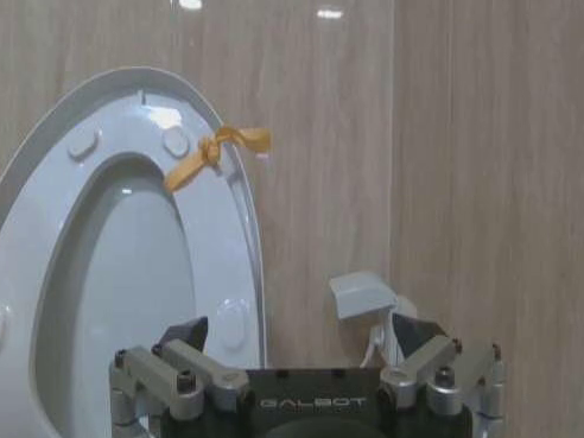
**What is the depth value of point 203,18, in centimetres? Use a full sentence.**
Measured from the camera, point 203,18 is 79.6 cm away.

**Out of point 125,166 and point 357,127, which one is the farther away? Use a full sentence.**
Measured from the camera, the farther of point 125,166 and point 357,127 is point 357,127.

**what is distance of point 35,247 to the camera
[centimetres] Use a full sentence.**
Point 35,247 lies at roughly 49.0 cm from the camera.

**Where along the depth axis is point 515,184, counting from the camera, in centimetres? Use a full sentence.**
The depth at point 515,184 is 44.7 cm.

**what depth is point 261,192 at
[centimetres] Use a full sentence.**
From where the picture was taken, point 261,192 is about 83.1 cm away.

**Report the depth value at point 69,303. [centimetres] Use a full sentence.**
From the viewpoint of this photo, point 69,303 is 51.6 cm away.

